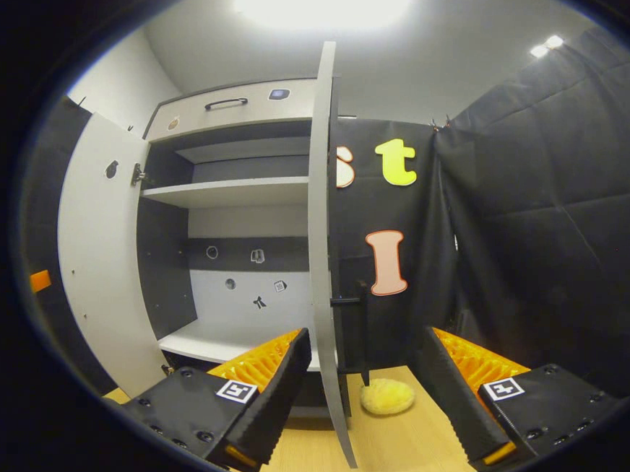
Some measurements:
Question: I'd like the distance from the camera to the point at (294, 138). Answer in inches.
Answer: 20.8

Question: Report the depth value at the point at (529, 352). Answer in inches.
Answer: 16.2

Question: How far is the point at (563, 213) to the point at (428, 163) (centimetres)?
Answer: 79.2

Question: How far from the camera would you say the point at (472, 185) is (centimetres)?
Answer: 76.5

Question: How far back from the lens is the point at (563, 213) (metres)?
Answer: 0.339

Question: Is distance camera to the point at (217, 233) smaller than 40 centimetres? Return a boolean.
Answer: False

